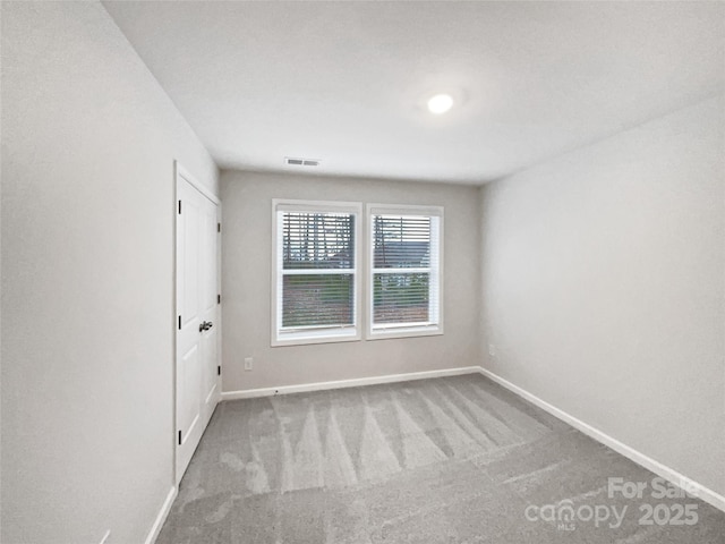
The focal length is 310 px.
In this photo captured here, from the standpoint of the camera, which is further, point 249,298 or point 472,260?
point 472,260

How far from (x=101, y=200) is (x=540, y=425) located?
3.45 metres

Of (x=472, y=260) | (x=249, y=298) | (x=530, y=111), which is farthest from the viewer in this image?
(x=472, y=260)

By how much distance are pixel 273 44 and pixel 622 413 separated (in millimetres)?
3323

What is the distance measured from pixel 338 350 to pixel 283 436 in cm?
118

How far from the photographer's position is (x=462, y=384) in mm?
3686

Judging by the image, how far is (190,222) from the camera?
7.54 ft

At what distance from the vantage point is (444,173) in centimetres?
347

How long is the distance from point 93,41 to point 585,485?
3455mm

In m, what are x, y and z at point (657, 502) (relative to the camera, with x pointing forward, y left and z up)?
(1.89, -1.80, -1.41)

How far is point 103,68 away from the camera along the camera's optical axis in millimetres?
1217

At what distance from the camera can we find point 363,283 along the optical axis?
145 inches

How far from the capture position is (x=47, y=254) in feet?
3.06

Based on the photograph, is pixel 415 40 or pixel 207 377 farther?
pixel 207 377

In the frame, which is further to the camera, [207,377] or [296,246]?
[296,246]

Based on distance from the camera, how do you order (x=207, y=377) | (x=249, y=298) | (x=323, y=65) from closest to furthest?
(x=323, y=65) < (x=207, y=377) < (x=249, y=298)

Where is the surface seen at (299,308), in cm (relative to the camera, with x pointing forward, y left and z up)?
(358, 73, -43)

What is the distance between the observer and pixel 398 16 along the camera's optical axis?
1.25 metres

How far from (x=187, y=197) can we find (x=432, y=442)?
267cm

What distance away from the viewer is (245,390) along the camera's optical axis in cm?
336

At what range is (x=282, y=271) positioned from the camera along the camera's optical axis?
3494 millimetres

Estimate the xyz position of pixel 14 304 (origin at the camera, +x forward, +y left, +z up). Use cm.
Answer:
(82, 93, -9)

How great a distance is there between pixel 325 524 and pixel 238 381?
6.52 feet
